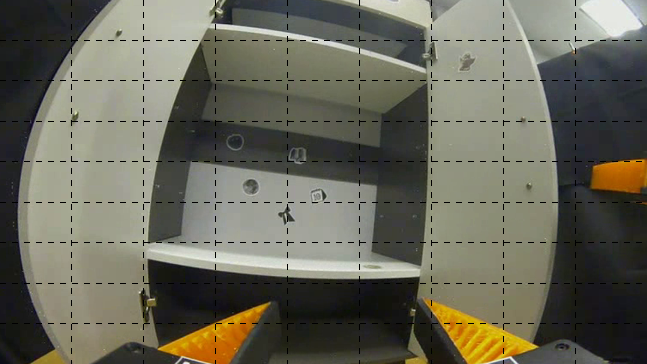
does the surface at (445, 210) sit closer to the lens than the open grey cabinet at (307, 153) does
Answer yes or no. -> yes
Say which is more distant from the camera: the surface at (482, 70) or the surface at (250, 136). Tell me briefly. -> Farther: the surface at (250, 136)
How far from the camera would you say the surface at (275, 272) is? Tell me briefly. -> Roughly 379 mm.
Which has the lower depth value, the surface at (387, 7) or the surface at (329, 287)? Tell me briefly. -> It's the surface at (387, 7).
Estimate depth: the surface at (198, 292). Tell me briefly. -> 562 mm, roughly.
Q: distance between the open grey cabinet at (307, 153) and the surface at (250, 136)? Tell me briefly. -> Looks like 146 mm.
